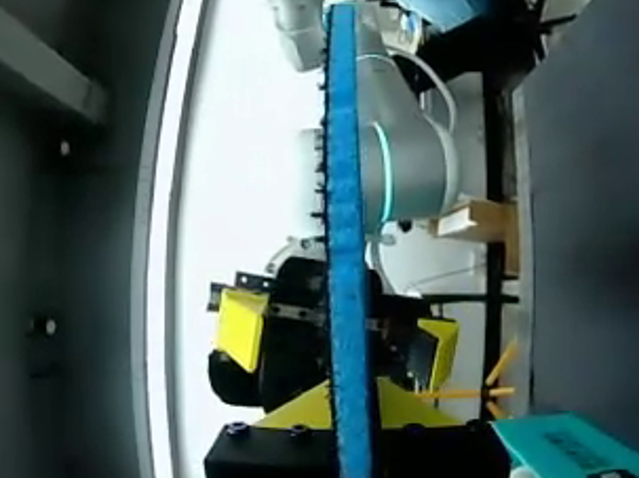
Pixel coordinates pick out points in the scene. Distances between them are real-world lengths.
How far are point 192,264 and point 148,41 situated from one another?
180.3 cm

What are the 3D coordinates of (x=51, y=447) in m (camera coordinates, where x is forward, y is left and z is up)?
(2.619, 2.020, -1.569)

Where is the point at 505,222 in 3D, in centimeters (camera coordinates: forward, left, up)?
(243.8, -107.7, 9.0)

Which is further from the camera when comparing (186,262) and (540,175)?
(186,262)

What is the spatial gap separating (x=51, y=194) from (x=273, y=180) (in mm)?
1695

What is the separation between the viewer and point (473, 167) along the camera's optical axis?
10.746ft

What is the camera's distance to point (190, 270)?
335.4cm

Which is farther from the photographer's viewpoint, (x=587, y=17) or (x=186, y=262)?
(x=186, y=262)

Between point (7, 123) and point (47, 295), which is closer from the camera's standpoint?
point (7, 123)

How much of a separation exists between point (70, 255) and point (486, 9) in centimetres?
328.0

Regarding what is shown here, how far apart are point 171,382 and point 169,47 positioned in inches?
102.48

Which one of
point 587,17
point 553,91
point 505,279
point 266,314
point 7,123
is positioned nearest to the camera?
point 266,314

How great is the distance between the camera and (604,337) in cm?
55.0

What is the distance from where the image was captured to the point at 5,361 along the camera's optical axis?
227.1cm

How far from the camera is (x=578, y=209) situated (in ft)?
2.130

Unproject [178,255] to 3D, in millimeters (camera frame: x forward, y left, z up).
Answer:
(3370, 1107, -140)

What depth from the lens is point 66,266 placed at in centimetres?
303.1

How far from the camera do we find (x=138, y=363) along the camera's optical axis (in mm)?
2891

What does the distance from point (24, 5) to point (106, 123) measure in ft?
3.793

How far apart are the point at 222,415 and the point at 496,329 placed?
2211 millimetres

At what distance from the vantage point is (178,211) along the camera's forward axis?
338.8 centimetres

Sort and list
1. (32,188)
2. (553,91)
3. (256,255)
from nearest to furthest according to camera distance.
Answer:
(553,91), (32,188), (256,255)

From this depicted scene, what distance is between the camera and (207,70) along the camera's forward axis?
347.7cm
